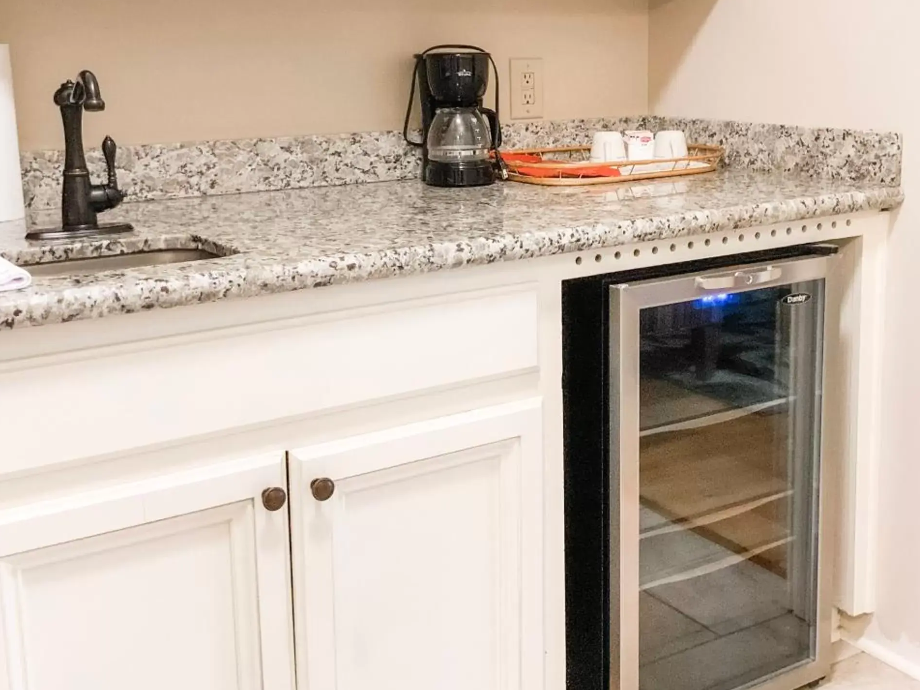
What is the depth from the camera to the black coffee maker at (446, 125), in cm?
201.2
